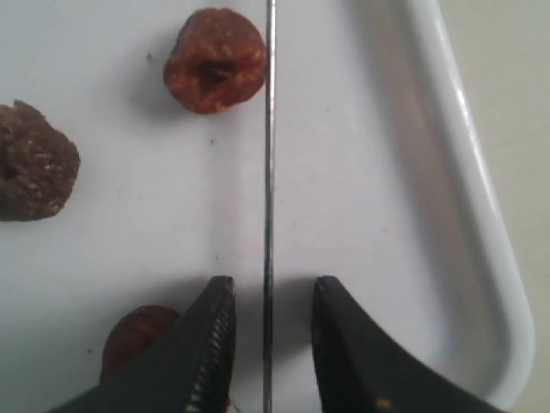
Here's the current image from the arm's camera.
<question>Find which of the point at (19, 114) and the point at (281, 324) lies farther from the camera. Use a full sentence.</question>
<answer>For the point at (19, 114) versus the point at (281, 324), the deeper object is the point at (281, 324).</answer>
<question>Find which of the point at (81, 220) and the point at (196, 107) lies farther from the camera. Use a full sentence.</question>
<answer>For the point at (81, 220) versus the point at (196, 107), the deeper object is the point at (81, 220).</answer>
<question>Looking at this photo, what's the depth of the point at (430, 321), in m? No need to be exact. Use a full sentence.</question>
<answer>In this image, the depth of the point at (430, 321) is roughly 0.12 m.</answer>
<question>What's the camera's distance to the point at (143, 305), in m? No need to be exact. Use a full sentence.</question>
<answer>The scene depth at the point at (143, 305) is 0.13 m.</answer>
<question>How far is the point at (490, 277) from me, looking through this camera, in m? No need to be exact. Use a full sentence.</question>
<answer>The distance from the camera to the point at (490, 277) comes out to 0.11 m.</answer>
